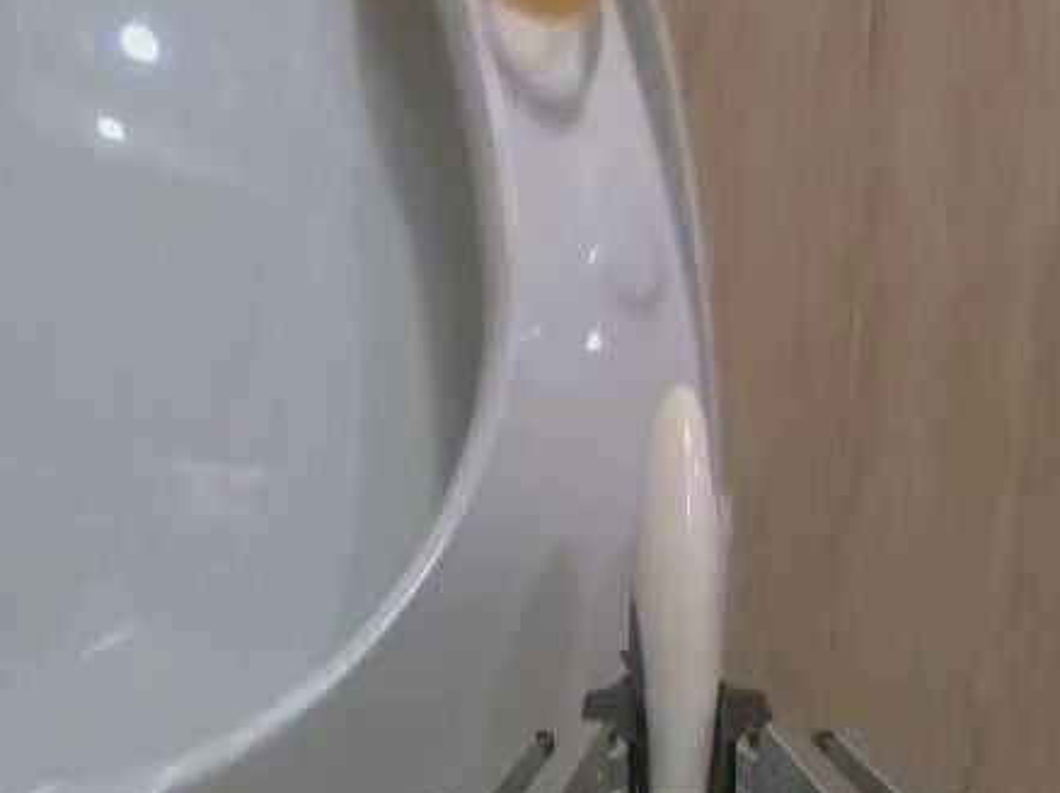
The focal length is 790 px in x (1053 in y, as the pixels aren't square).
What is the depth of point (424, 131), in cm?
26.6
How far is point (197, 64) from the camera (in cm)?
25.8
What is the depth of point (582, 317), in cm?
25.8
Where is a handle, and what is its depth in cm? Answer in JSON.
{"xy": [678, 579], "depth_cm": 17.3}
